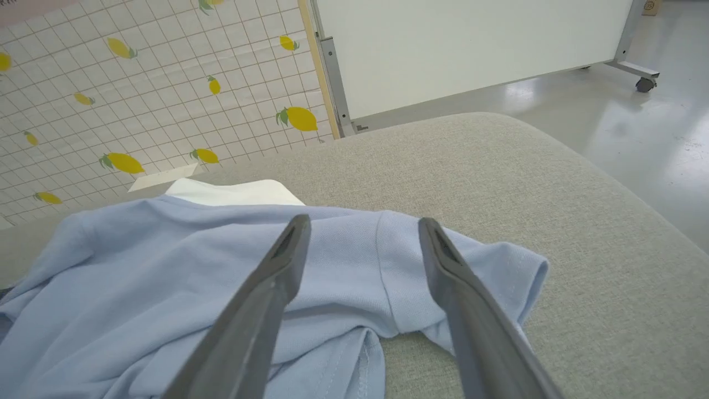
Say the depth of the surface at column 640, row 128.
0.873 metres, roughly.
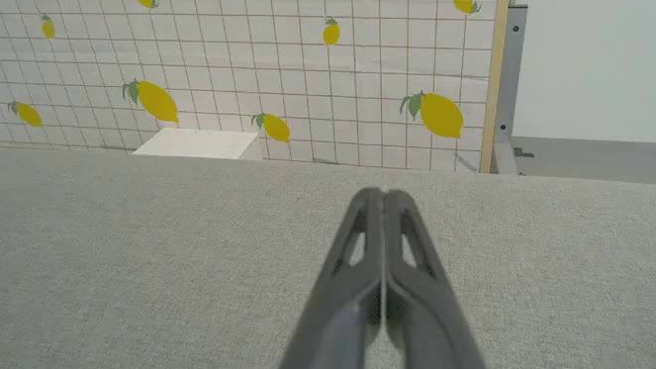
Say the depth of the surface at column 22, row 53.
1.067 metres, roughly.
